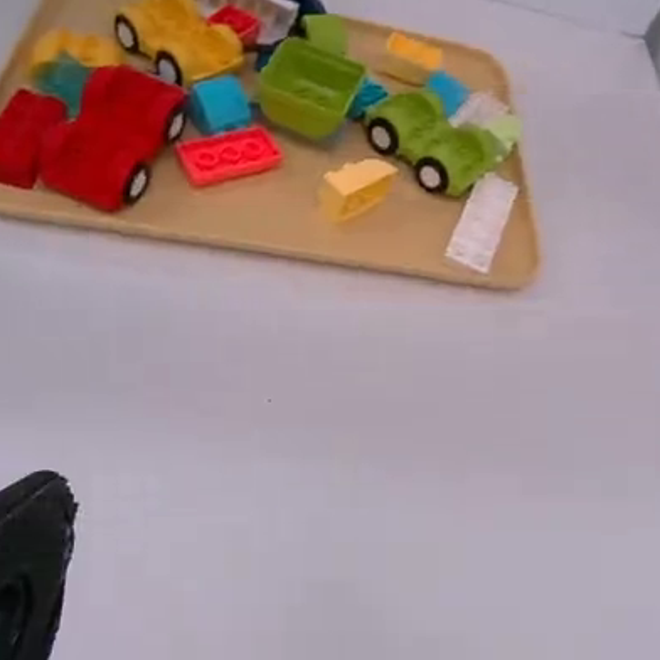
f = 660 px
The straight-line distance between the gripper tips and the black wheel at pixel (431, 175) is 39.8 cm.
From the end effector fingertips to the blue block at pixel (219, 103) it is 40.0 cm.
I need to move sideways to line up with the green car at pixel (409, 128), and the move is 1.4 cm right.
Compared with the fingertips, the tray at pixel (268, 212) sits off to the side by 8.1 cm left.
The axial distance from the jaws to the green car at pixel (409, 128) is 41.6 cm.
